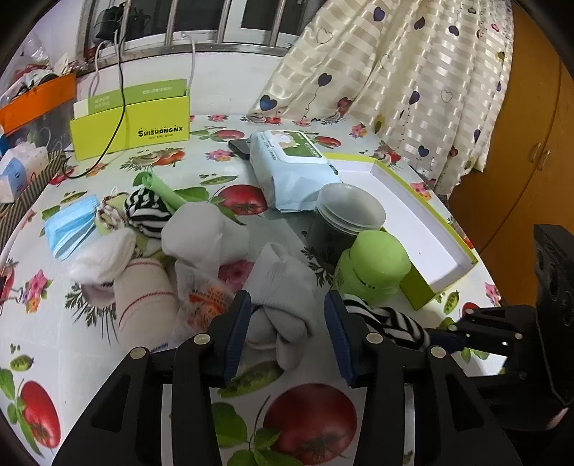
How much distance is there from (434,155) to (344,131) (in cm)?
46.6

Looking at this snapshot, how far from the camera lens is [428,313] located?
197mm

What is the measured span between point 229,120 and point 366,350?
59.3 centimetres

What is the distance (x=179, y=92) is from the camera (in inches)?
12.04

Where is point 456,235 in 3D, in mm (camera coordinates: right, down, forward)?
(264, -8, 264)

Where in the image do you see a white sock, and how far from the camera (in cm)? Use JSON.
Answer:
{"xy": [204, 233], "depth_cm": 15.4}

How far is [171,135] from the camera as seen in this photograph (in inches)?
14.24

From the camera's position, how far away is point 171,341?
101 millimetres

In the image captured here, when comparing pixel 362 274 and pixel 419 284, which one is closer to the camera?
pixel 362 274

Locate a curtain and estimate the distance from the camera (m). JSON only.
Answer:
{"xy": [413, 82], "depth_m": 0.456}

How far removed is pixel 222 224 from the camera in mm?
171

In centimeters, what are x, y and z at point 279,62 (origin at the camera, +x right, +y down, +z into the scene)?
(-1.6, -47.8, 44.8)

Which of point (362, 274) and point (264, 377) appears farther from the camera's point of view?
point (362, 274)

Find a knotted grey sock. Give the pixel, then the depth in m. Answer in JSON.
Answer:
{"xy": [279, 298], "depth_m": 0.139}

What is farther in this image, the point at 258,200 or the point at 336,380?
the point at 258,200

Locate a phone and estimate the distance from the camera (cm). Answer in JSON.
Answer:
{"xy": [240, 147], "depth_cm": 35.8}

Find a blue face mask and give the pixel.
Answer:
[69, 224]

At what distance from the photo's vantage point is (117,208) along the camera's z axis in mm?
168

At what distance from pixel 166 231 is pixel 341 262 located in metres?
0.142

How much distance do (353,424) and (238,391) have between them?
0.291 ft

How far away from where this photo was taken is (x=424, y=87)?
0.537 m

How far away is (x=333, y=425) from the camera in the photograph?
0.114 meters

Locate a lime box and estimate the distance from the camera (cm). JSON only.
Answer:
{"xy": [132, 125], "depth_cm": 30.7}
